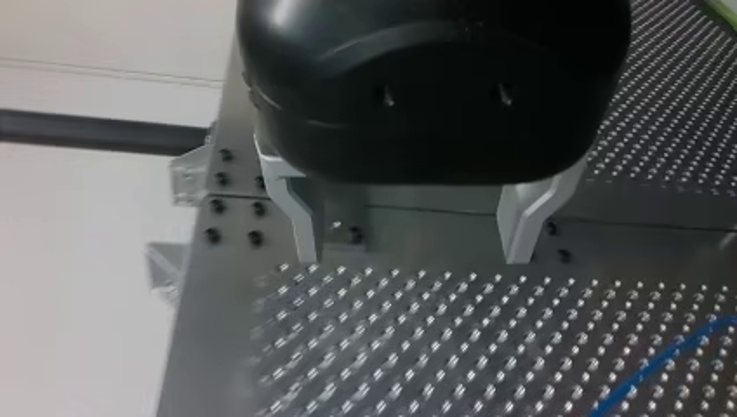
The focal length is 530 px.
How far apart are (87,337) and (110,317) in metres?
0.019

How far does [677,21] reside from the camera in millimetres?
868

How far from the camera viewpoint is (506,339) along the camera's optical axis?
36.0cm

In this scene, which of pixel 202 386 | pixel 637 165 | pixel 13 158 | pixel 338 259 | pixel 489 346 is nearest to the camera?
pixel 202 386

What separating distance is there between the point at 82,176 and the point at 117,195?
0.039m

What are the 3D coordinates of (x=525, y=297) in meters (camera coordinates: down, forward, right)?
(0.054, 0.389, 0.111)

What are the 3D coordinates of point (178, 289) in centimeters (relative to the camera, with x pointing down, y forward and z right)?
(4.1, 34.1, -12.6)

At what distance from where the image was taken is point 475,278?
39.4cm

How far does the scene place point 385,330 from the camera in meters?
0.347

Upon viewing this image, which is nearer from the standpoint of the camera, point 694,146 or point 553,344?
point 553,344

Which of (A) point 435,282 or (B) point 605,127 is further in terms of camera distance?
(B) point 605,127

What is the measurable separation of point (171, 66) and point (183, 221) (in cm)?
23.2

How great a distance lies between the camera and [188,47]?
59.2cm

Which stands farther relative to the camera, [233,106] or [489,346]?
[233,106]

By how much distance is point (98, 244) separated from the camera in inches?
14.93

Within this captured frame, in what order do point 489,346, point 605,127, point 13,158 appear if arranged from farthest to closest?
point 605,127, point 13,158, point 489,346

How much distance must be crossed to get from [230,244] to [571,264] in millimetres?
264

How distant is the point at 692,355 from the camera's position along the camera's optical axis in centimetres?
37.9

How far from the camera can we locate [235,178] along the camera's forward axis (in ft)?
1.379

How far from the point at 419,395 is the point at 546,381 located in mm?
87

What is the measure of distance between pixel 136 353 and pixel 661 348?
13.93 inches

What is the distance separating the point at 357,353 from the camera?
33.1cm

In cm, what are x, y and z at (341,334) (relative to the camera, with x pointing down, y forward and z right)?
(7.0, 33.8, -2.1)
